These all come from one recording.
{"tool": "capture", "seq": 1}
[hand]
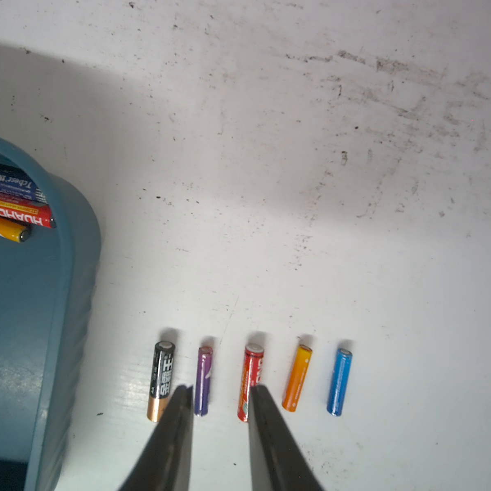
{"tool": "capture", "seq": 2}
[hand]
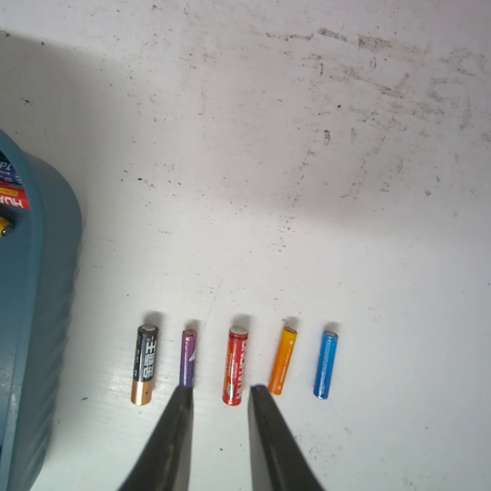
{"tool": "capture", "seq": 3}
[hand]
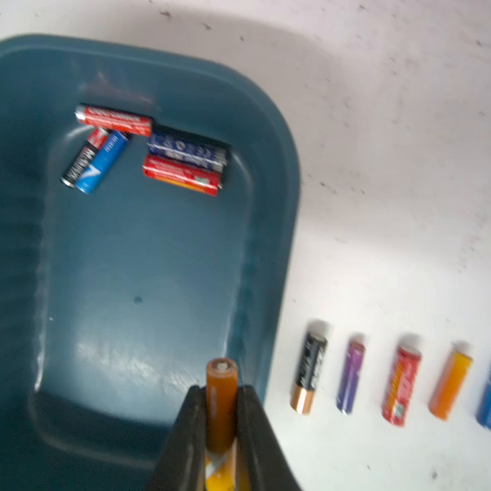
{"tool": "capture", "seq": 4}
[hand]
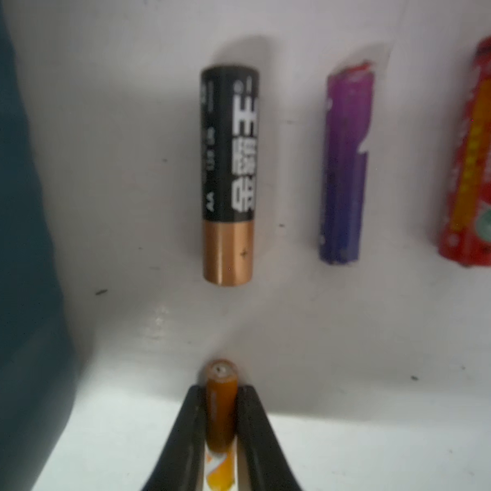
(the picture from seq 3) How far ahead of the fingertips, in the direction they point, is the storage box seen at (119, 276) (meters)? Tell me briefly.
0.093 m or so.
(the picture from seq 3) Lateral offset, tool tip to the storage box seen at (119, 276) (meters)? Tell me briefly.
It comes to 0.065 m left.
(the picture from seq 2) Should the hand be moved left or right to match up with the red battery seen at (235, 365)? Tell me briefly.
Pretty sure it's right.
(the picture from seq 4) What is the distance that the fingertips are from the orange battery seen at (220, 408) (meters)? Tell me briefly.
Looks like 0.011 m.
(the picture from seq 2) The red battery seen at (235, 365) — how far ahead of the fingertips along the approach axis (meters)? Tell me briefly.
It's 0.068 m.
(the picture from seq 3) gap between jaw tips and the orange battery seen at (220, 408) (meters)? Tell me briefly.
roughly 0.012 m
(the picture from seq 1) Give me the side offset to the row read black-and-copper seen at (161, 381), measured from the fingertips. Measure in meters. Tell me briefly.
Probably 0.036 m left.
